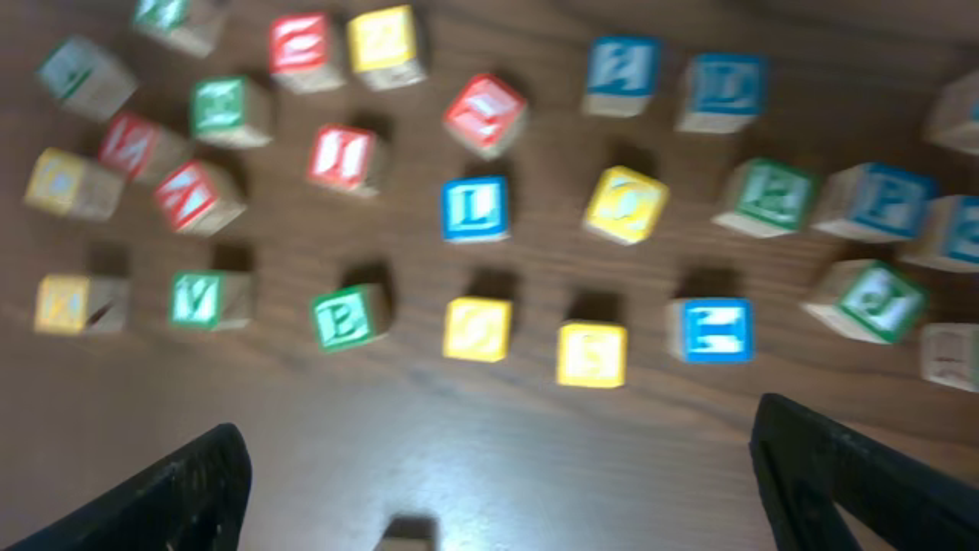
> If the yellow cube seen at <592, 342> were pushed toward the right edge of the photo, would it get horizontally farther from the wooden block seen at <89, 83>?
a: yes
b: no
a
> Measuring horizontal pixel position from the image's left edge, is the yellow cube seen at <592, 342> farther from that edge than the wooden block seen at <89, 83>?
a: yes
b: no
a
